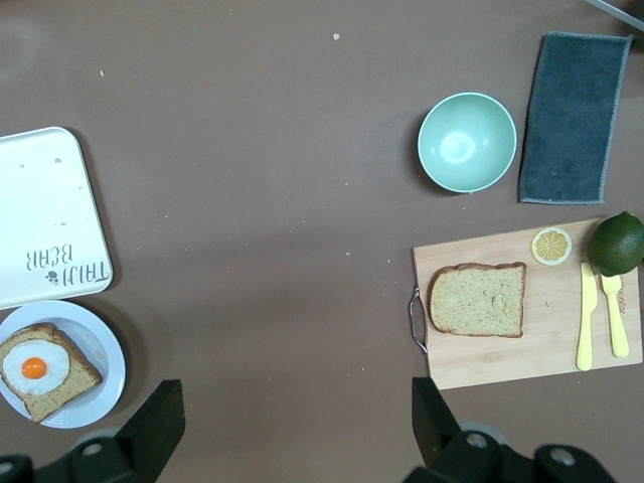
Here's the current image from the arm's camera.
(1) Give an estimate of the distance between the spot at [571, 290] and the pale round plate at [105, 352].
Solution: around 0.742 m
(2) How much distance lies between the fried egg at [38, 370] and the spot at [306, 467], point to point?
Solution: around 0.462 m
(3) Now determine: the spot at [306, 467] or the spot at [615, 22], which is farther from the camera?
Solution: the spot at [306, 467]
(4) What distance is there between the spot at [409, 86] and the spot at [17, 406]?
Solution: around 0.802 m
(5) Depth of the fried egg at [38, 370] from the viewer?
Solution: around 0.606 m
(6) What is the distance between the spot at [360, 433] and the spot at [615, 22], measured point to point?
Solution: around 0.732 m
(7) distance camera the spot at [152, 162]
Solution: around 0.602 m
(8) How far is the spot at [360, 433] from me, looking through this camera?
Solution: around 0.654 m
